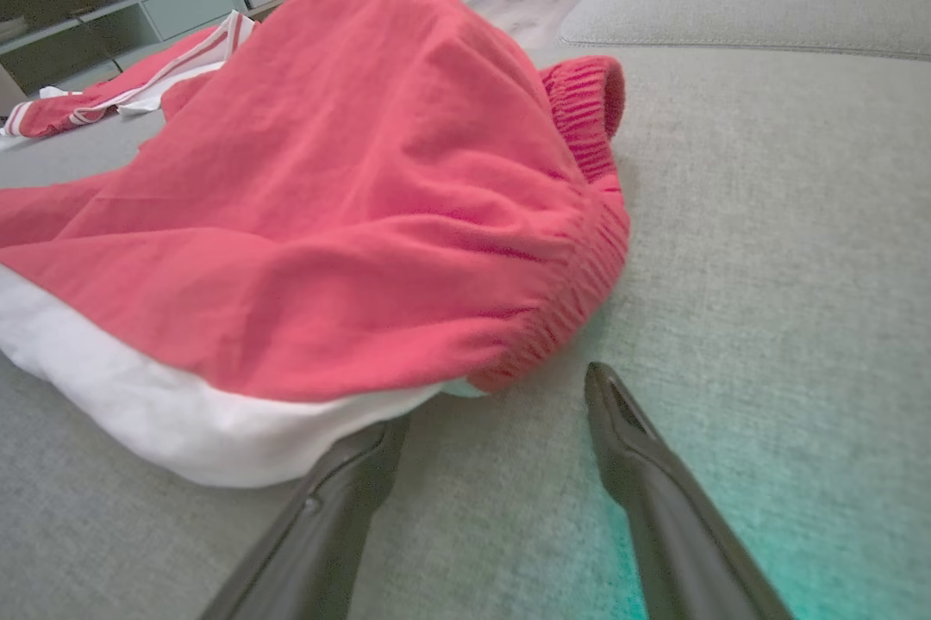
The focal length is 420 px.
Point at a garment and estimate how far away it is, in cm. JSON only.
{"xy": [344, 251], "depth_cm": 8.8}
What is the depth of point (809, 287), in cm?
11.8
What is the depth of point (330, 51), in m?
0.145
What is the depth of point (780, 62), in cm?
23.0
